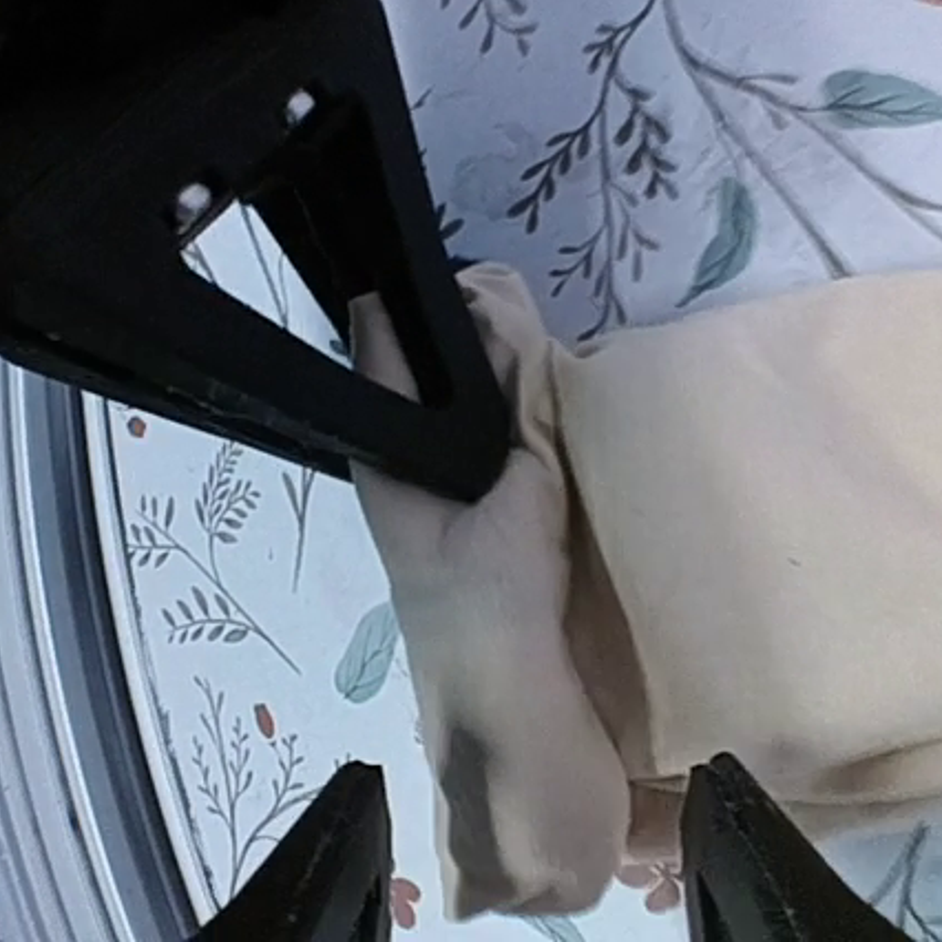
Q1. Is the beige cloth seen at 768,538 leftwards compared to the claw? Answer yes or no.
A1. no

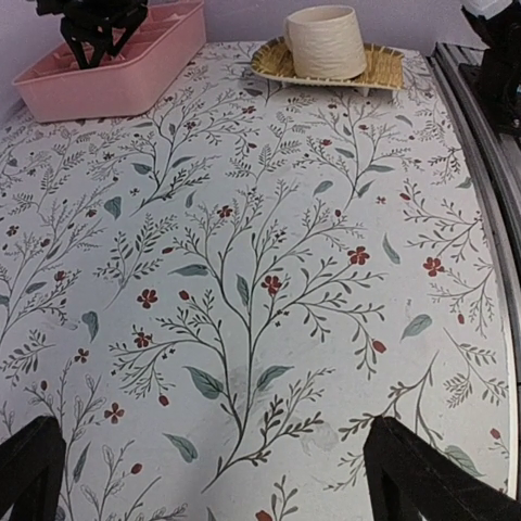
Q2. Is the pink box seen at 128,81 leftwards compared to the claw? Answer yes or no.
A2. yes

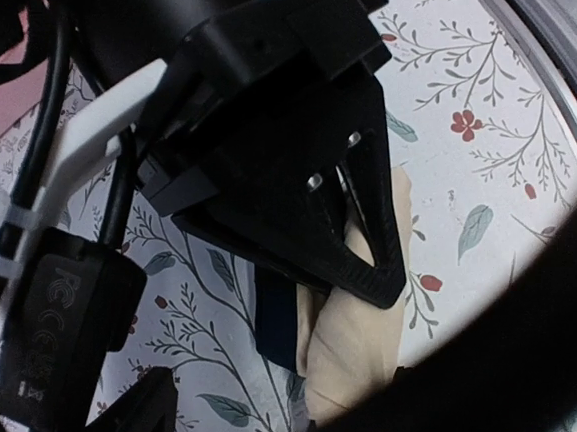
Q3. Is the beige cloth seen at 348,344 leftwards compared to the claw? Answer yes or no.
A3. no

